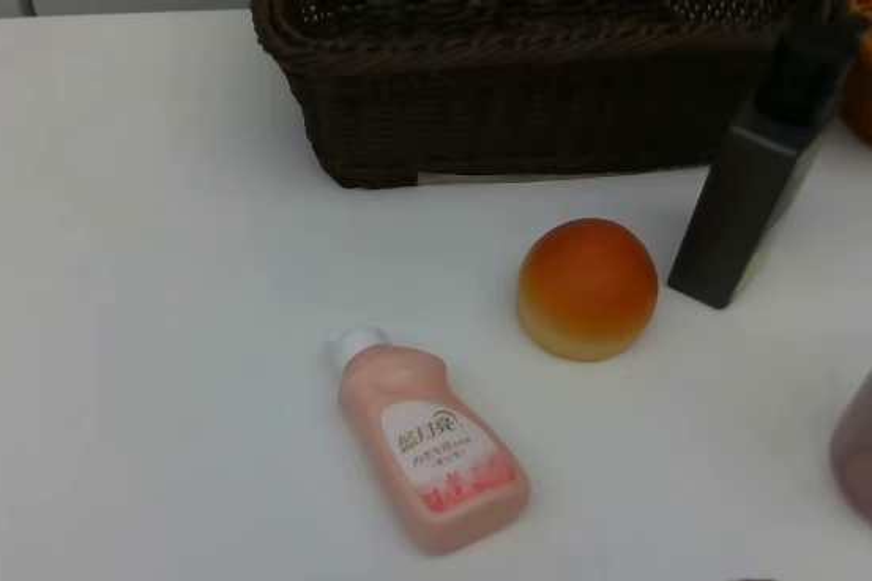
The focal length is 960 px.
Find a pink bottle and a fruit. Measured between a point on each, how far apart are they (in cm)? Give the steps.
Pink bottle: pixel (431, 458), depth ≈ 40.8 cm
Fruit: pixel (587, 288), depth ≈ 44.8 cm
Gap across the image ≈ 10.7 cm
Depth gap = 44.8 − 40.8 = 4.0 cm
Straight-line distance = √(gap across the image² + depth gap²) = √(10.7² + 4.0²) = 11.4 cm
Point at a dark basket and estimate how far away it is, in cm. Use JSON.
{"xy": [525, 111], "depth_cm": 51.0}
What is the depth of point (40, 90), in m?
0.592
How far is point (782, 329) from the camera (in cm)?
49.0
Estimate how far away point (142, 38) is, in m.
0.623
